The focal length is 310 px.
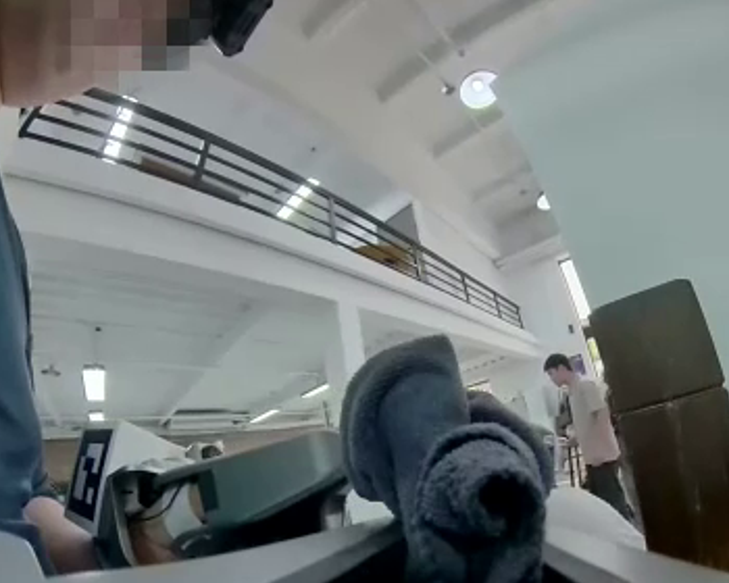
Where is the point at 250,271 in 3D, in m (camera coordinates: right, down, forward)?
(-0.819, -0.156, 2.392)

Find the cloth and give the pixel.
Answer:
(442, 469)

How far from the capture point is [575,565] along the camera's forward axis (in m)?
0.044

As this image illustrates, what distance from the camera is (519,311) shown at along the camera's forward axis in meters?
5.434

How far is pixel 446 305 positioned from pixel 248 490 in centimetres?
392.0

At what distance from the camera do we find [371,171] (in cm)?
507.1

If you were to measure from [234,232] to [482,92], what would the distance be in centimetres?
304.4

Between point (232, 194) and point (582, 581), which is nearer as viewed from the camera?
point (582, 581)

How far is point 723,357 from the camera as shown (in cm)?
29.4

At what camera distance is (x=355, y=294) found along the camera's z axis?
297.0 cm

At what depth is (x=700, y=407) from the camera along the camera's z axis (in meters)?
0.226

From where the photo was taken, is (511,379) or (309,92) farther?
(511,379)

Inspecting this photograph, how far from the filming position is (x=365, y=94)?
457.8cm

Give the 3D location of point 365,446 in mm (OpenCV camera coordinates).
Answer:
(-2, 50, 97)

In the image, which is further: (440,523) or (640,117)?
(640,117)

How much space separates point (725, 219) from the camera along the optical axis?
343 mm

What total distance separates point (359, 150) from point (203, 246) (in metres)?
3.237

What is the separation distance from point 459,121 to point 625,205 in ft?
16.541
